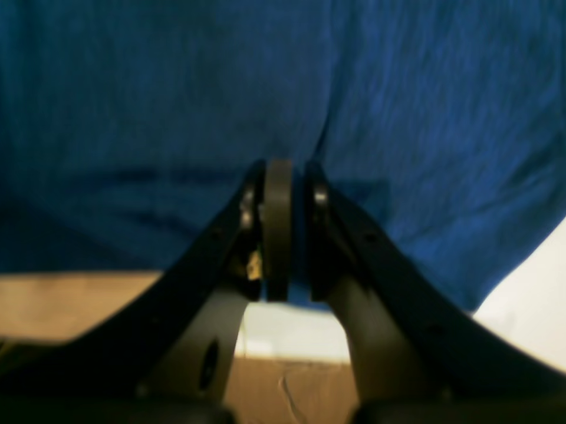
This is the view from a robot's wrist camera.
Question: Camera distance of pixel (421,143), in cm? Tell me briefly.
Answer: The camera sees pixel (421,143) at a depth of 13.1 centimeters.

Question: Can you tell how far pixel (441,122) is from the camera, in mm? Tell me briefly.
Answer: Pixel (441,122) is at a depth of 128 millimeters.

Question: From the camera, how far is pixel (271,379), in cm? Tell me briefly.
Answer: The camera sees pixel (271,379) at a depth of 18.1 centimeters.

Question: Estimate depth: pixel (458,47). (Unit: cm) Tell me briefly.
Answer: From where the picture was taken, pixel (458,47) is about 12.0 centimeters away.

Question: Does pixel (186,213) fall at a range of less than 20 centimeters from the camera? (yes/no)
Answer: yes

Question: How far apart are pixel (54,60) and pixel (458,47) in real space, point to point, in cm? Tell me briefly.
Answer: The straight-line distance between pixel (54,60) and pixel (458,47) is 16.4 centimeters.

